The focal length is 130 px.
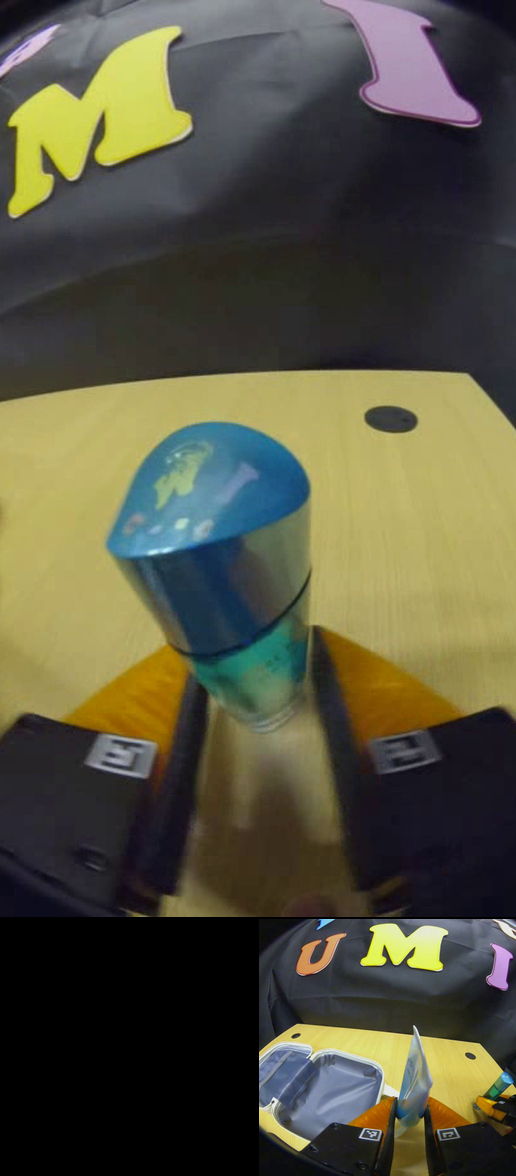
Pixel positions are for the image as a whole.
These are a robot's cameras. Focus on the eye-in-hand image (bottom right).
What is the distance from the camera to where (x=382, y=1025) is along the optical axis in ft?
1.82

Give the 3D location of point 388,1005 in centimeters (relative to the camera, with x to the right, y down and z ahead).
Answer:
(-0.3, -19.9, 48.9)

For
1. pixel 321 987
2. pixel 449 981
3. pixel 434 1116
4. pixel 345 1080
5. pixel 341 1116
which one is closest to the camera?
pixel 434 1116

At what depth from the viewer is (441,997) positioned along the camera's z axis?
1.399ft

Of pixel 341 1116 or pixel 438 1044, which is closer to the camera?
pixel 341 1116

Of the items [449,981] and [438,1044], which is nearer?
[449,981]

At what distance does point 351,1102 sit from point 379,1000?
16.94 inches

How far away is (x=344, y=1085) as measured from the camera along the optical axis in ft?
0.95

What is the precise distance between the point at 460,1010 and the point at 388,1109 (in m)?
0.53

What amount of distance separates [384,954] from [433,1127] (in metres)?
0.56

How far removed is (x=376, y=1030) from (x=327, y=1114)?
45.4cm

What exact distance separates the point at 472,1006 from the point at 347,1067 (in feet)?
1.82

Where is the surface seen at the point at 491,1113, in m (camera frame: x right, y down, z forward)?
(0.211, 0.172, 0.157)

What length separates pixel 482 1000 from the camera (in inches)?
15.34

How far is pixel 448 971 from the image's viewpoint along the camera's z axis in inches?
13.84

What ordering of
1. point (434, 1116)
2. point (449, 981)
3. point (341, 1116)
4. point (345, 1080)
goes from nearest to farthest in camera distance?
point (434, 1116), point (341, 1116), point (345, 1080), point (449, 981)

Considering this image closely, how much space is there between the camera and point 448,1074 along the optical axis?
0.36m

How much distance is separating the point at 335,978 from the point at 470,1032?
28.09 inches

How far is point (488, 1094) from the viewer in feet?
0.66

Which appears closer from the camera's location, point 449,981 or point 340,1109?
point 340,1109

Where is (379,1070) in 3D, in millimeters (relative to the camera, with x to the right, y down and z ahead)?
(-22, 64, 298)

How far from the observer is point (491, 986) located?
335mm

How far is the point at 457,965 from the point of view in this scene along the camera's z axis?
32.4 centimetres
